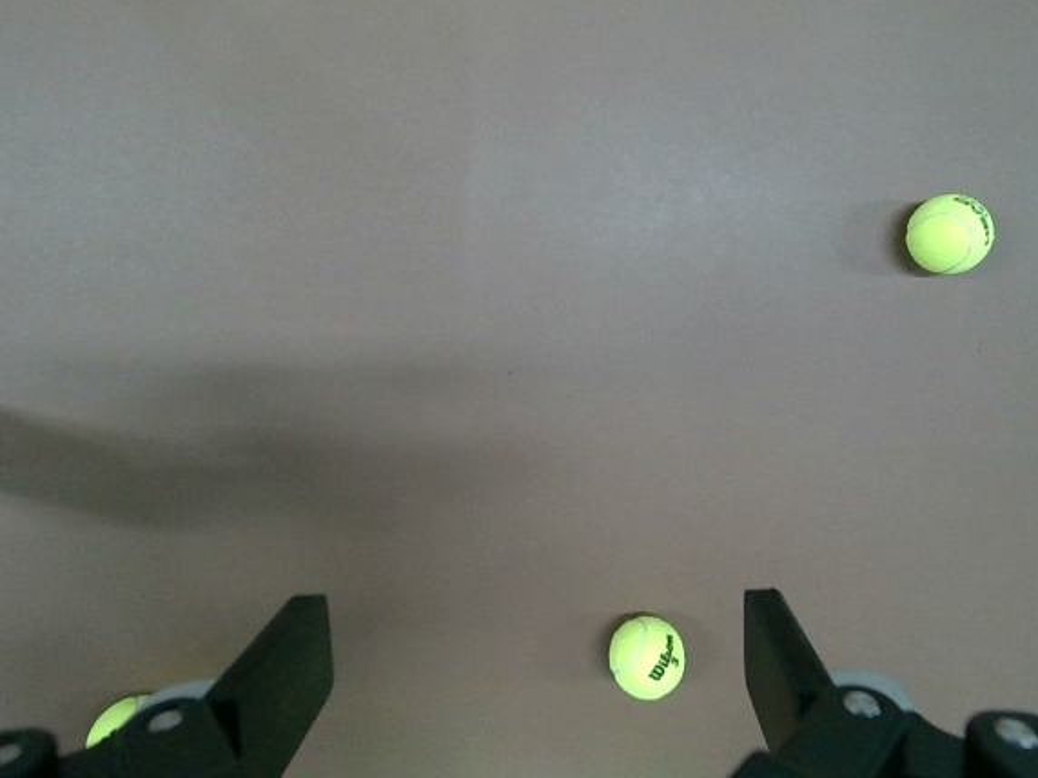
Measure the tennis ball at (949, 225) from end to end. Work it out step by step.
Physical size ≈ 6.4 cm
Endpoints: (949, 194), (949, 272)
Size in the image = 272 − 194 = 78 px
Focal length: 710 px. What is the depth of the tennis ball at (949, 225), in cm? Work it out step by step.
Depth = focal length × physical size / size in the image = 710 × 6.4 / 78 = 58.3 cm
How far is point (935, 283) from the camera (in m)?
0.628
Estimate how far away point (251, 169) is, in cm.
59.6
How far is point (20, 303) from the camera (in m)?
0.603
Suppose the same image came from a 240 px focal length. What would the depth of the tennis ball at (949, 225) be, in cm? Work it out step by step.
Depth = focal length × physical size / size in the image = 240 × 6.4 / 78 = 19.7 cm
